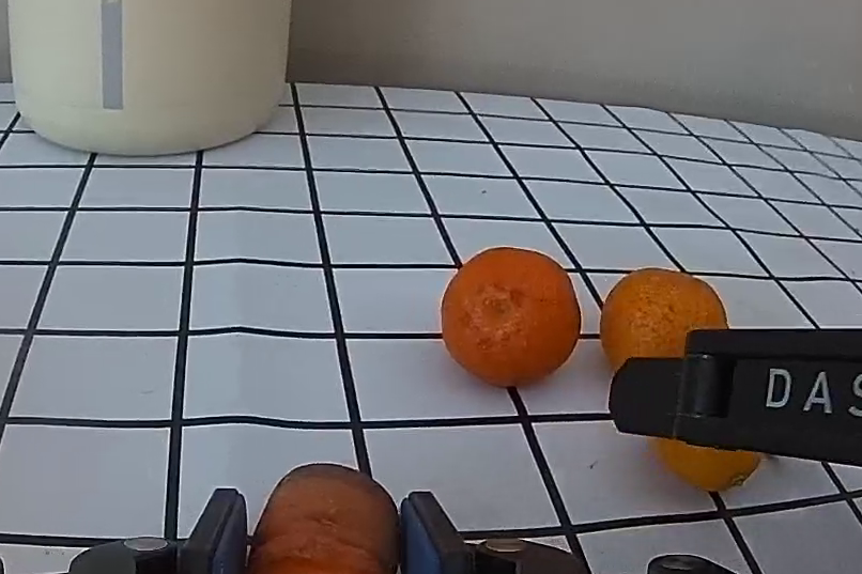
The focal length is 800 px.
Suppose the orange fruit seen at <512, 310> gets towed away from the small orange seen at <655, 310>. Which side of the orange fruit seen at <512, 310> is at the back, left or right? Right
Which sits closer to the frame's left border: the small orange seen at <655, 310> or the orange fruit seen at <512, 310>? The orange fruit
